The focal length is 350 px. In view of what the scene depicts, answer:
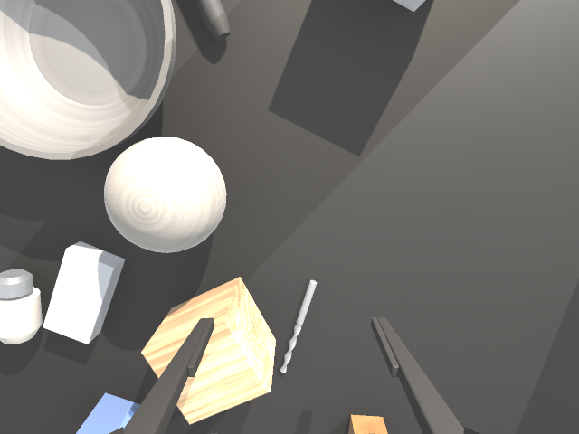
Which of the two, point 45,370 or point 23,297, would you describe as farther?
point 45,370

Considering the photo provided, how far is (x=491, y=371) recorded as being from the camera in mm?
229

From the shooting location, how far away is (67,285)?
8.03 inches

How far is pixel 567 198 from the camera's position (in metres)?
0.20

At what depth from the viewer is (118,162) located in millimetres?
155

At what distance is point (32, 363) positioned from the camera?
23.4 cm

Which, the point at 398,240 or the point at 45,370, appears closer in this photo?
the point at 398,240

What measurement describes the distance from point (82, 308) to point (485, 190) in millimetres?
242

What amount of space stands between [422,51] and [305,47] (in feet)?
0.20

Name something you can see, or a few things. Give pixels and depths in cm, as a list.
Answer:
- ball (165, 194): 14.8 cm
- bowl (81, 72): 18.5 cm
- block (82, 292): 20.5 cm
- plug (18, 306): 20.1 cm
- cube (226, 353): 17.4 cm

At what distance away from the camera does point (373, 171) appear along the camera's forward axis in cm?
19.9

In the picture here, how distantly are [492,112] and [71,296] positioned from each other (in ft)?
0.85

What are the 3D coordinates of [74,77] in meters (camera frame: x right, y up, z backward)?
(-0.113, 0.073, -0.186)

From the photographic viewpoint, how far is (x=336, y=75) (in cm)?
18.7

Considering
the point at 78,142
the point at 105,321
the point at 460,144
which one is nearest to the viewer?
the point at 78,142

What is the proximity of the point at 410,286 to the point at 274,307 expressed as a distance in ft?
0.28

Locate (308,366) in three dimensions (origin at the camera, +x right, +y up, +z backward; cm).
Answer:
(1.2, -9.8, -23.1)

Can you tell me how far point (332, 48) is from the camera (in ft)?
0.60
